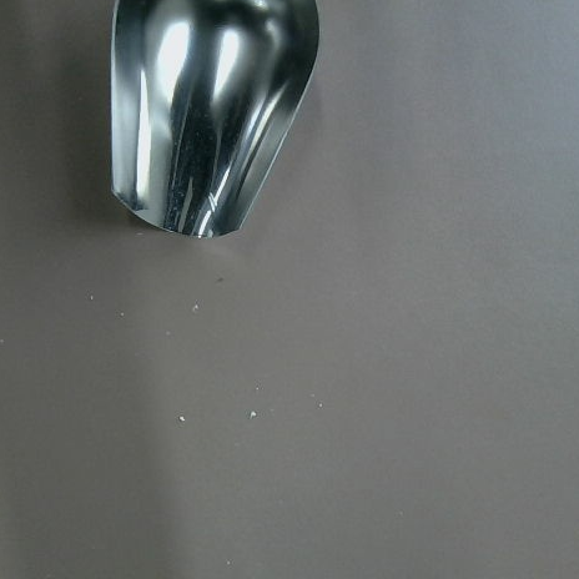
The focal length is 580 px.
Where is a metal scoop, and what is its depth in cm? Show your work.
Pixel: (215, 55)
Edges: (112, 108), (297, 108)
Span in pixels = 297 - 112 = 185 px
Actual span ≈ 9.0 cm
Depth = focal length · actual span / span in pixels = 580 · 9.0 / 185 = 28.2 cm
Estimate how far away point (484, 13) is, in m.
0.311
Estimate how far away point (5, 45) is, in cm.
30.2
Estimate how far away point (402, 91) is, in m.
0.312
